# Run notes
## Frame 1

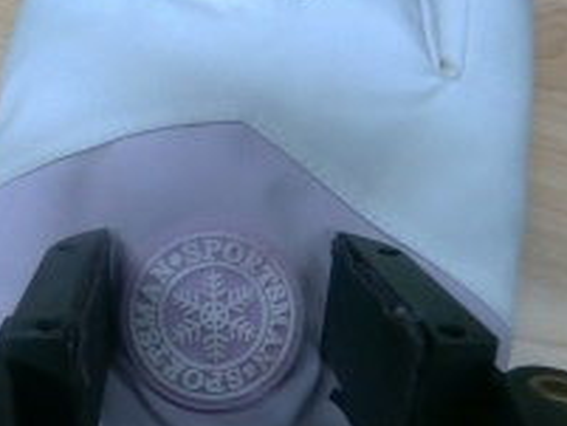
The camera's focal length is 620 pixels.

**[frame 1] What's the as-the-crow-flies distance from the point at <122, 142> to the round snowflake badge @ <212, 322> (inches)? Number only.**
1.4

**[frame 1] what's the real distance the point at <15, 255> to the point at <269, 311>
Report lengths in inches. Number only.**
1.7

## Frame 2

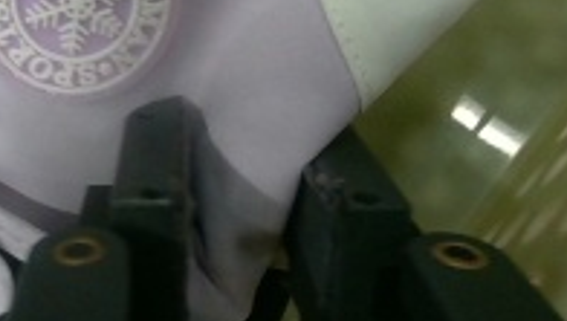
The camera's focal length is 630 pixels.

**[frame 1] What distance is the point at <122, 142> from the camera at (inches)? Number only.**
4.2

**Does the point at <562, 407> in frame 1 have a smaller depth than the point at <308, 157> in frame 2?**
yes

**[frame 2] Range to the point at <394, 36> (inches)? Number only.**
3.5

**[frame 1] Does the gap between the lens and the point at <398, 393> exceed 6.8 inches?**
no

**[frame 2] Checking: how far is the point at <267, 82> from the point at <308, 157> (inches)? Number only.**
0.5

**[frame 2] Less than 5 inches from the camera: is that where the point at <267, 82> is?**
yes

